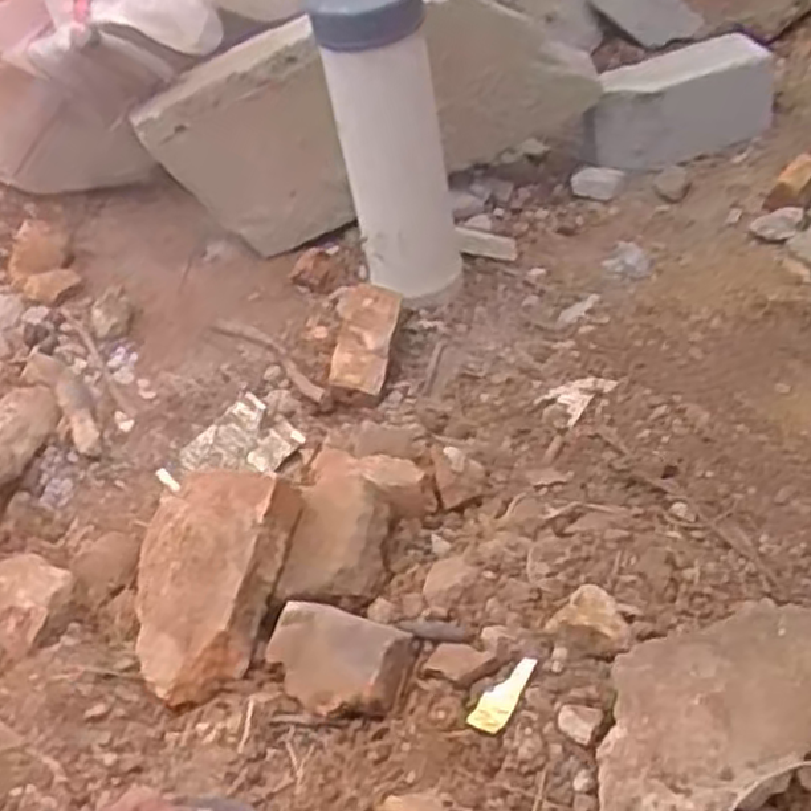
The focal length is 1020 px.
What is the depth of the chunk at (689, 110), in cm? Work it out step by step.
Opposite edges: (583, 133), (774, 76)
Physical size ≈ 21.7 cm
Size in the image = √((774 − 583)² + (133 − 76)²) = 199 px
Depth = focal length × physical size ÷ size in the image = 1020 × 21.7 ÷ 199 = 111.2 cm
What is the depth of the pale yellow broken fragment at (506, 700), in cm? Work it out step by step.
Opposite edges: (529, 657), (479, 731)
Physical size ≈ 5.4 cm
Size in the image = √((529 − 479)² + (731 − 657)²) = 89 px
Depth = focal length × physical size ÷ size in the image = 1020 × 5.4 ÷ 89 = 61.9 cm
